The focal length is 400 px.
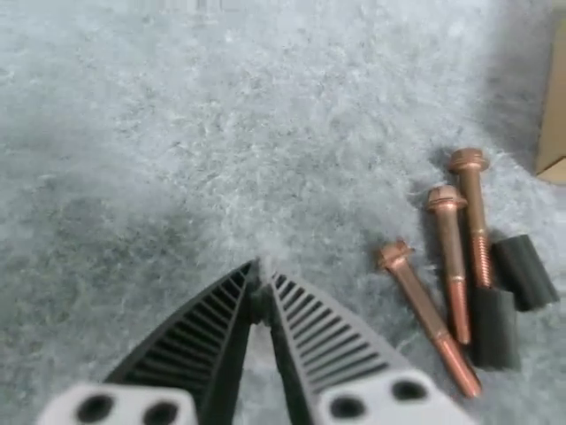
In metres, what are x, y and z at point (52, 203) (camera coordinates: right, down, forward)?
(-0.112, -0.004, 0.196)

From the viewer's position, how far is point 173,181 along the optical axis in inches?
7.99

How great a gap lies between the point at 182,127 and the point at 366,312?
13.4 cm

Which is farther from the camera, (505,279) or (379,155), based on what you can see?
(379,155)

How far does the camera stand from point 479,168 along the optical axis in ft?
0.661

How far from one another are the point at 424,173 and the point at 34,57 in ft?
0.755

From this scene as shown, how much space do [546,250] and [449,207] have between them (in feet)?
0.181

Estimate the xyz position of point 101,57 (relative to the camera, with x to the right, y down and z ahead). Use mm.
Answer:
(-106, -90, 233)

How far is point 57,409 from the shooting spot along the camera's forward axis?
0.225 feet

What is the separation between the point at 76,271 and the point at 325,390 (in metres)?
0.146

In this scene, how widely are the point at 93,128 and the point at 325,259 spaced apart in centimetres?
14.0

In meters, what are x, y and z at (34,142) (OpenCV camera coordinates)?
(-0.129, -0.036, 0.208)

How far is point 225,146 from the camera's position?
212 millimetres

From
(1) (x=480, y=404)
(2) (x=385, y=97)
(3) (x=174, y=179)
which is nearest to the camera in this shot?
(1) (x=480, y=404)

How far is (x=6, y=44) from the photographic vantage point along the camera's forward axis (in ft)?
0.767

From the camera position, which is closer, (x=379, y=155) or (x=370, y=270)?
(x=370, y=270)

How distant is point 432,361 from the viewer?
0.176 metres

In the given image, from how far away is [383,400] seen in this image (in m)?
0.074

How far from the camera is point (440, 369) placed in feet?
0.573

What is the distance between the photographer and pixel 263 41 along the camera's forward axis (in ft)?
0.798

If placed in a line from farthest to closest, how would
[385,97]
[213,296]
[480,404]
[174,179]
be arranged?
[385,97] → [174,179] → [480,404] → [213,296]

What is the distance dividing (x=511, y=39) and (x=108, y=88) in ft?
0.816

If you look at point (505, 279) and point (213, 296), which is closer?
point (213, 296)
